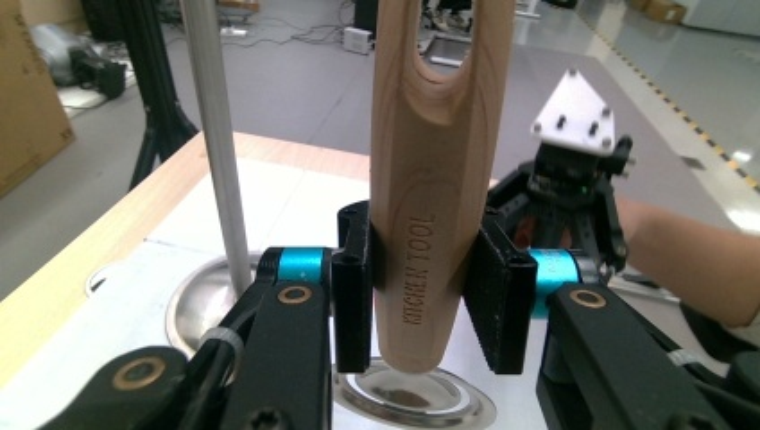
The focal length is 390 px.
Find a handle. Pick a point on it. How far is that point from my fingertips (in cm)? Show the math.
Where the fingertips would meet: pixel (415, 236), depth ≈ 11.2 cm
Handle: pixel (436, 111), depth ≈ 7.3 cm
Forward = object depth − fingertip depth = 7.3 − 11.2 = -3.9 cm
Right of the fingertips ≈ 0.0 cm
Down from the fingertips ≈ -2.6 cm
Distance = √(forward² + right² + down²) = √((-3.9)² + 0.0² + (-2.6)²) = 4.7 cm
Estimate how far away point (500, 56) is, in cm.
6.8
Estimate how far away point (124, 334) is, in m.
0.36
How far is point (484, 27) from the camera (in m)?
0.07
